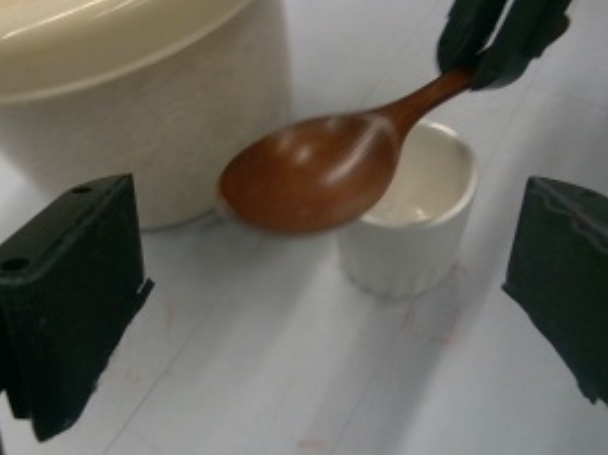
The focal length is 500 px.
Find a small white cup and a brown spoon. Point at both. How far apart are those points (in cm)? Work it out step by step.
Small white cup: at (399, 244), depth ~ 20.7 cm
Brown spoon: at (306, 180), depth ~ 15.9 cm
Difference in the image plane ~ 4.5 cm
Depth difference = 20.7 - 15.9 = 4.8 cm
Straight-line distance = sqrt(difference in the image plane**2 + depth difference**2) = sqrt(4.5**2 + 4.8**2) = 6.6 cm
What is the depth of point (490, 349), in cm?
23.6
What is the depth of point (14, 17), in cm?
15.9
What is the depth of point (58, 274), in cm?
7.5
